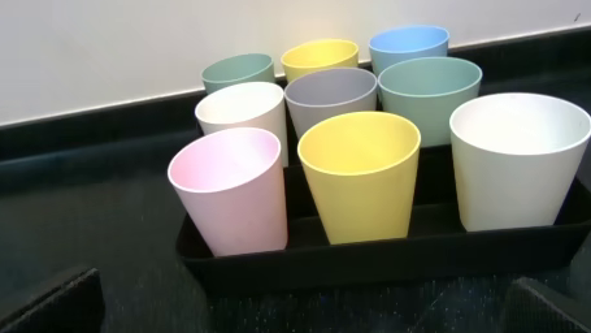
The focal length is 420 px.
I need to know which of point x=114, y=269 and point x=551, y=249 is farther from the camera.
point x=114, y=269
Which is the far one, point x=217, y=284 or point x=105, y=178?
point x=105, y=178
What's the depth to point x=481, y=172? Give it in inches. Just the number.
10.1
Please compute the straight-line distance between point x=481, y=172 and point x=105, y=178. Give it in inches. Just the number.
15.8
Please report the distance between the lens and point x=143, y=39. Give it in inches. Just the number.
19.8
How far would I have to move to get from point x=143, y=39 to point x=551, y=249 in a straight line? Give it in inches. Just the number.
18.3
